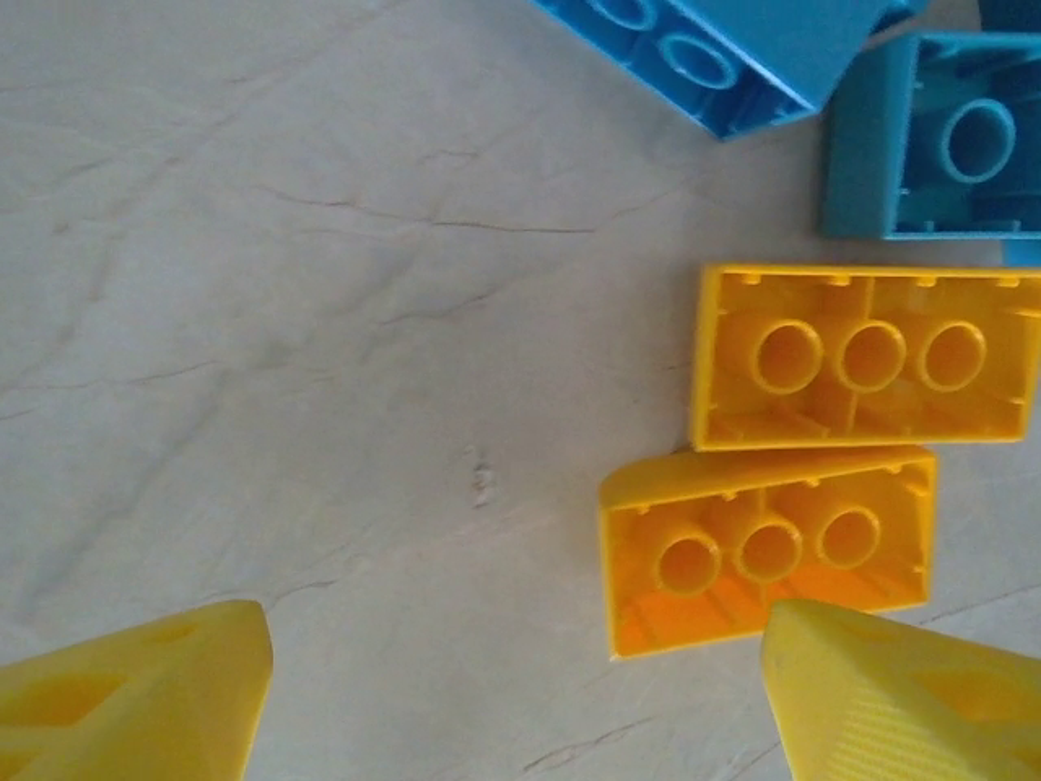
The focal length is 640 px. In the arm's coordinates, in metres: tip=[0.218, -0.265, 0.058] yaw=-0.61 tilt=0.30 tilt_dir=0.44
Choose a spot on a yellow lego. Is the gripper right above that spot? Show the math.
Yellow lego: pixel (815, 357)
Where the gripper would land: (484, 524)
Gap right in the image ≈ 0.055 m
Gap up in the image ≈ 0.036 m
Image right, in the arm's axes = (cos(yaw), sin(yaw)) = (cos(-0.61), sin(-0.61)) = (0.820, -0.573)
Image up, in the arm's axes = (-sin(yaw), cos(yaw)) = (0.573, 0.820)
Move = gap right × image right + gap up × image up = 0.055 × (0.820, -0.573) + 0.036 × (0.573, 0.820) = (0.066, -0.002) m
Target = tip + move = (0.218, -0.265) + (0.066, -0.002) = (0.284, -0.267) m
Distance to move = √(0.066² + (-0.002)²) = 0.066 m
Lined up (within 0.02 m)? 0.066 ≥ 0.02, so no
